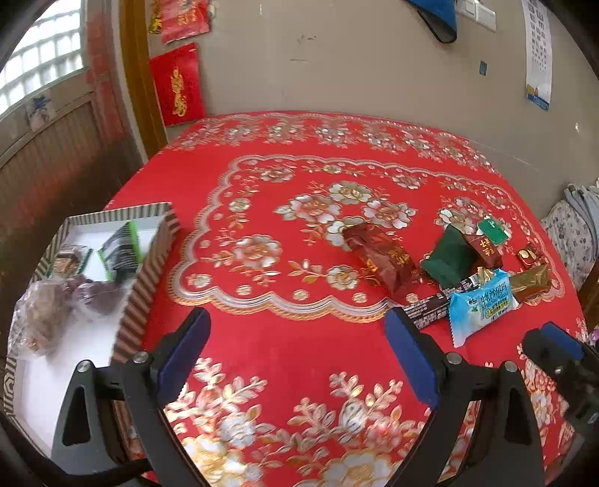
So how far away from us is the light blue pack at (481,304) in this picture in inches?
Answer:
The camera is 5.8 inches from the light blue pack at (481,304).
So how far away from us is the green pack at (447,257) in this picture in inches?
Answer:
The camera is 8.1 inches from the green pack at (447,257).
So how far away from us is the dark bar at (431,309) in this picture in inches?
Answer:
The camera is 6.5 inches from the dark bar at (431,309).
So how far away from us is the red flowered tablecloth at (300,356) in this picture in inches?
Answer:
The camera is 6.2 inches from the red flowered tablecloth at (300,356).
